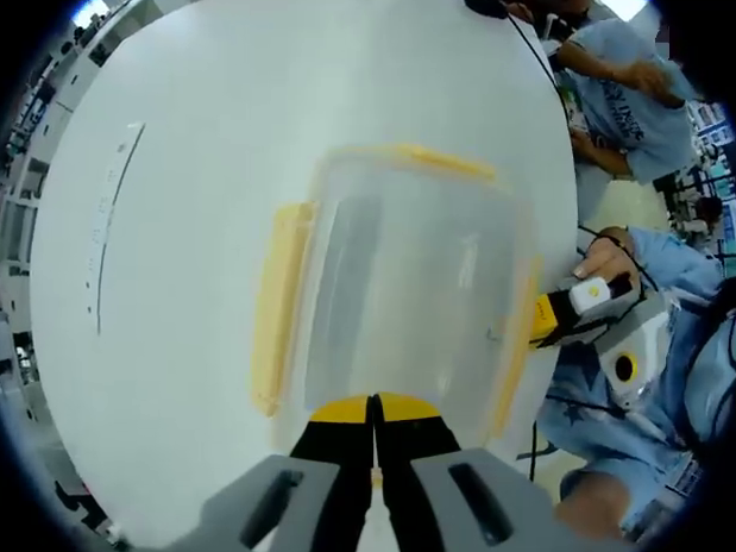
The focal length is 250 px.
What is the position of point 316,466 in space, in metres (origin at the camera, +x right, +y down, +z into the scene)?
(-0.013, 0.049, 0.049)

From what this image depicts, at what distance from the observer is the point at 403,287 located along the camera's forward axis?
196 mm

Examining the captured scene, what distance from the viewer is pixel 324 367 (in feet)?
0.63

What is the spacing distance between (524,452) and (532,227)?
26.0 centimetres

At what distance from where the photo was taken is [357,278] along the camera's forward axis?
19.4 cm

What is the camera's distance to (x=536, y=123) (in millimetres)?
203

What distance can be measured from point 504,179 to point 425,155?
0.266 ft

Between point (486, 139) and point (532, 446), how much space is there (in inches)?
13.80

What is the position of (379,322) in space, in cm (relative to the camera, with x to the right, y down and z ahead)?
(0.9, 3.7, 19.5)

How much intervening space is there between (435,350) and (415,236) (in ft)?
0.31

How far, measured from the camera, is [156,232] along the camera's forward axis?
7.39 inches

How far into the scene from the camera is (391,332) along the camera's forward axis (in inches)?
7.68

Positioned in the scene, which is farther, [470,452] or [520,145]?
[520,145]

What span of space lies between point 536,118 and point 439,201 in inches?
7.45

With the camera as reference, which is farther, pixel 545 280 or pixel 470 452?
pixel 545 280

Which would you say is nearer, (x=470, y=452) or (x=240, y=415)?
(x=470, y=452)

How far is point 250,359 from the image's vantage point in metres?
0.19

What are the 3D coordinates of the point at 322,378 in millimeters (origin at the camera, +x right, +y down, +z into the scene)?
(-37, 85, 193)

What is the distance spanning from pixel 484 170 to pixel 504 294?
11.4 centimetres

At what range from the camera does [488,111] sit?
0.20m

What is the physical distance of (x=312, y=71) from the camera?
0.20 m
